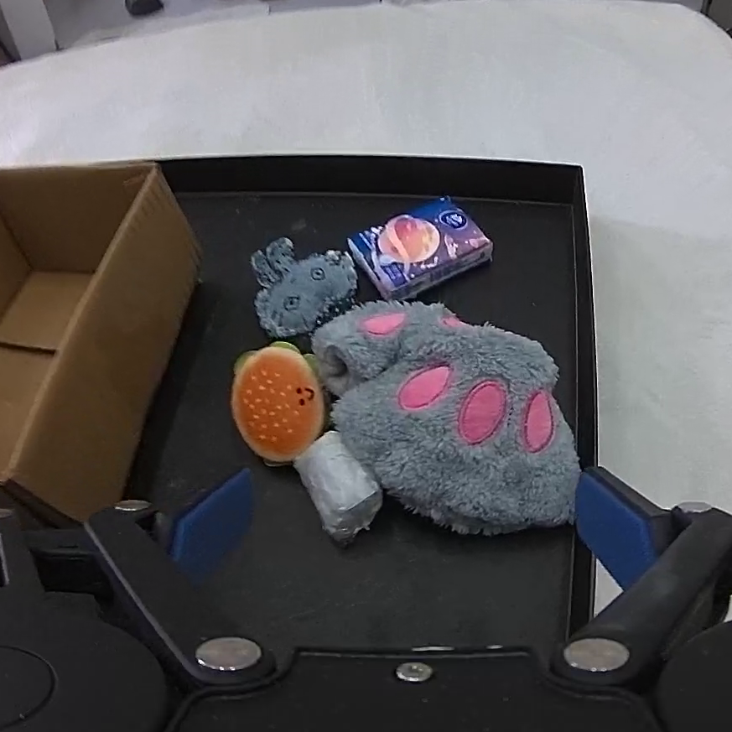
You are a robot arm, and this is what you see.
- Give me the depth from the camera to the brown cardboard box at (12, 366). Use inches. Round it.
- The brown cardboard box at (12, 366) sits about 14 inches away.
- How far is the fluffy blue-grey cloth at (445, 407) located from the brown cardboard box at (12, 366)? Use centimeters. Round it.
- Just about 29 centimeters.
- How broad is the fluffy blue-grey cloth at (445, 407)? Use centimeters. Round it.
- Looks like 9 centimeters.
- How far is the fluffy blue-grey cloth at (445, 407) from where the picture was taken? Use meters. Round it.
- Roughly 0.26 meters from the viewpoint.
